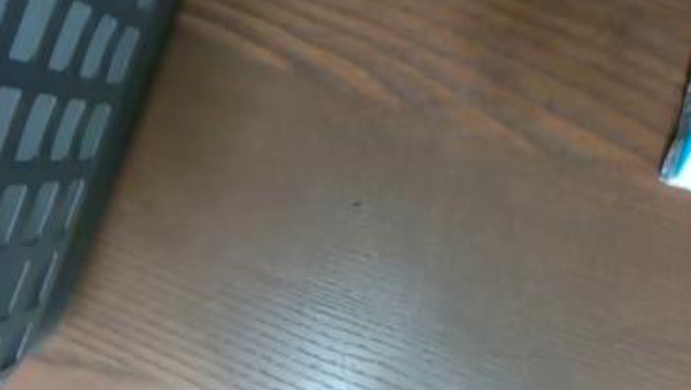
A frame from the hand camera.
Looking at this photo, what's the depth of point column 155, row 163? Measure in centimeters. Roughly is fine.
35cm

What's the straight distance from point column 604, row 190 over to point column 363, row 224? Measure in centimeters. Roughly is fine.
13cm

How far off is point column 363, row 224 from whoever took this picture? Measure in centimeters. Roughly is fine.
33cm

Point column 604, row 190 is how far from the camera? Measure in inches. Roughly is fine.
12in

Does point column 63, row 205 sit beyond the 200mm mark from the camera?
yes

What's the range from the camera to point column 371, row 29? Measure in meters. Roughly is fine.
0.33m

